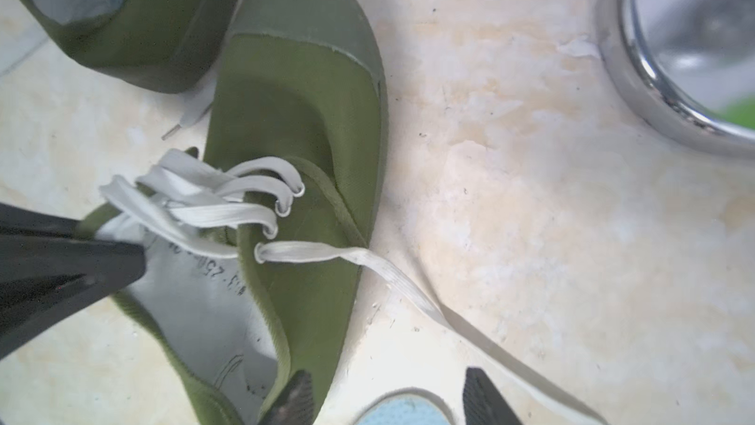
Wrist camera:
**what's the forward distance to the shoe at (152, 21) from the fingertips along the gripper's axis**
about 5 inches

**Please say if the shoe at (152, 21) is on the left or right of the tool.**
left

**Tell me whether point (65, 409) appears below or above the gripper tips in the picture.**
below

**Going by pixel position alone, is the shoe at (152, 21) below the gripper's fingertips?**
no

